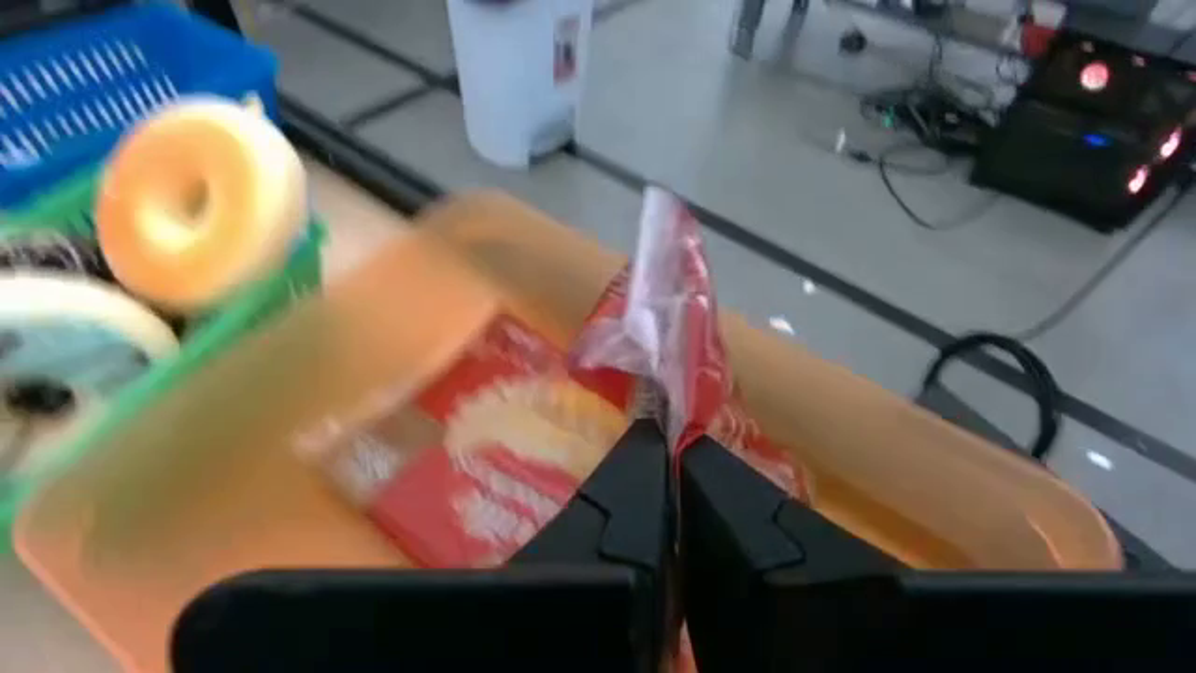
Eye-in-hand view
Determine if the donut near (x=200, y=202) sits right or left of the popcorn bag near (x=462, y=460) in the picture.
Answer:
left
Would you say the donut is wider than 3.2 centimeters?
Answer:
Yes
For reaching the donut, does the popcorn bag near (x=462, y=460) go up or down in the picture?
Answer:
up
